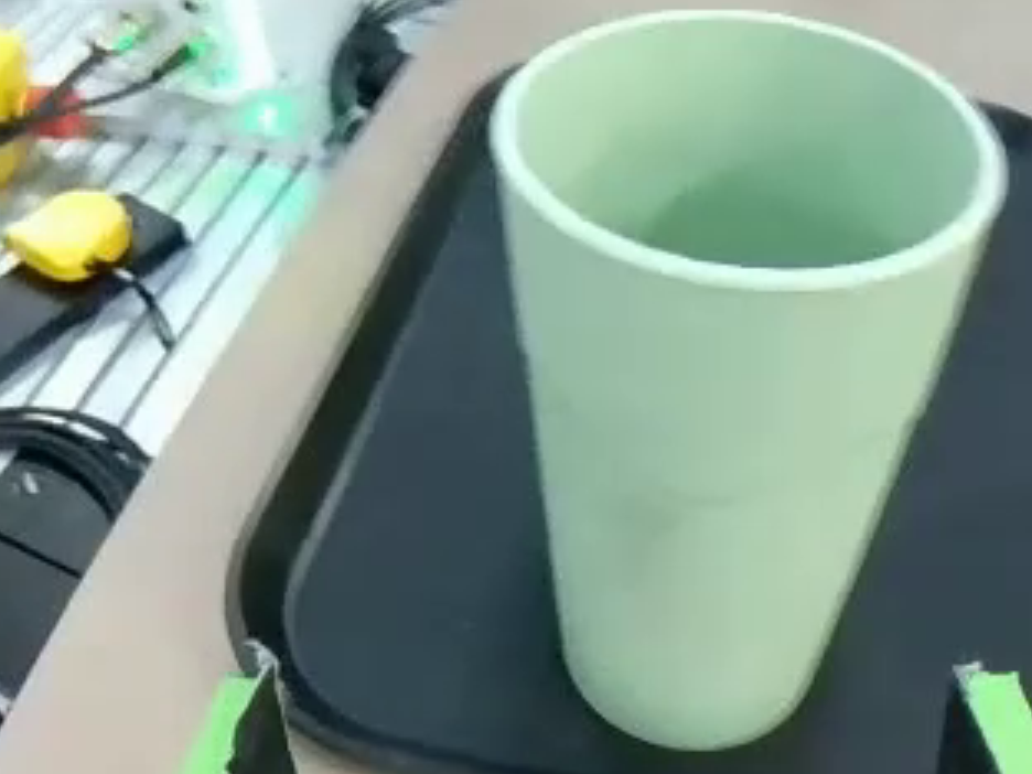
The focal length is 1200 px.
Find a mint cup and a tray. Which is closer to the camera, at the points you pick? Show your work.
Mint cup: pixel (749, 196), depth ≈ 25.2 cm
Tray: pixel (395, 583), depth ≈ 32.4 cm
Compare the depths: 25.2 < 32.4
Closer: mint cup
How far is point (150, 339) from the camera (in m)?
0.607
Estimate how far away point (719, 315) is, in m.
0.176
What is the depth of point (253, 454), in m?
0.360
